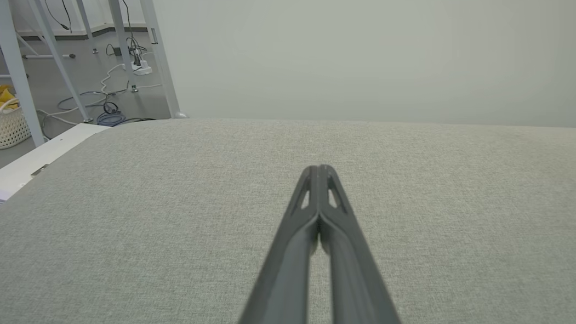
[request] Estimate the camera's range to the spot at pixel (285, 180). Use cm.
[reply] 31.9 centimeters
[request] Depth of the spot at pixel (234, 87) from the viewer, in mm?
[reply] 693 millimeters
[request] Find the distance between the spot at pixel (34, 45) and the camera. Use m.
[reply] 2.287 meters
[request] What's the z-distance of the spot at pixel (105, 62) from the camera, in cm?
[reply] 201.5 centimeters
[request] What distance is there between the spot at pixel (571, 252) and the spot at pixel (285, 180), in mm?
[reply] 295 millimeters
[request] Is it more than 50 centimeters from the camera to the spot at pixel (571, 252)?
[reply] no
